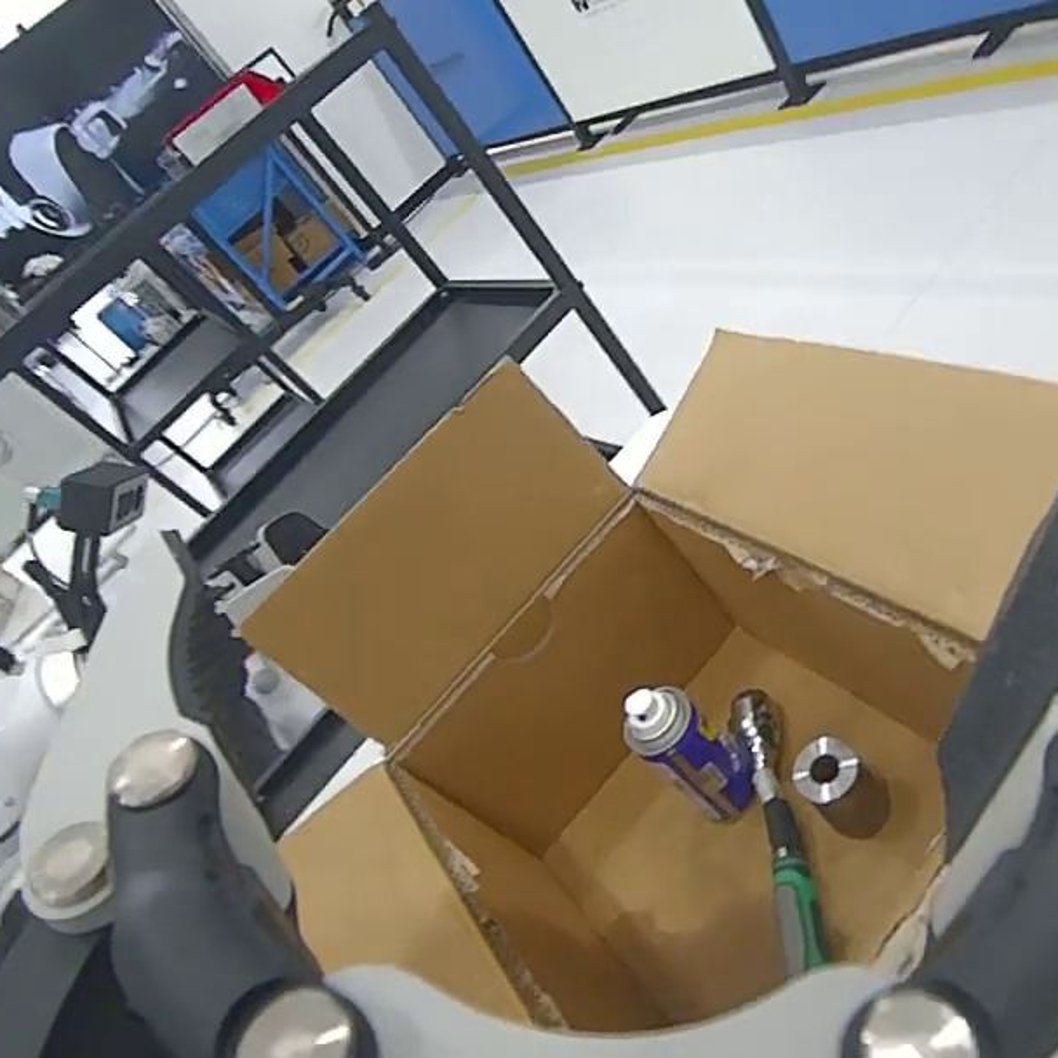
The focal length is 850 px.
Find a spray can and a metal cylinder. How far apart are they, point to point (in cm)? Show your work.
Spray can: pixel (669, 735), depth ≈ 46.1 cm
Metal cylinder: pixel (832, 780), depth ≈ 47.5 cm
Offset in the image plane ≈ 9.8 cm
Depth offset = 47.5 − 46.1 = 1.4 cm
Straight-line distance = √(offset in the image plane² + depth offset²) = √(9.8² + 1.4²) = 9.9 cm
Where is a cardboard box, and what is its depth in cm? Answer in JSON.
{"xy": [823, 531], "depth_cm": 42.8}
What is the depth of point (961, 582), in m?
0.364
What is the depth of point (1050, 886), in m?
0.068
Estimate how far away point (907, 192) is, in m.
2.294
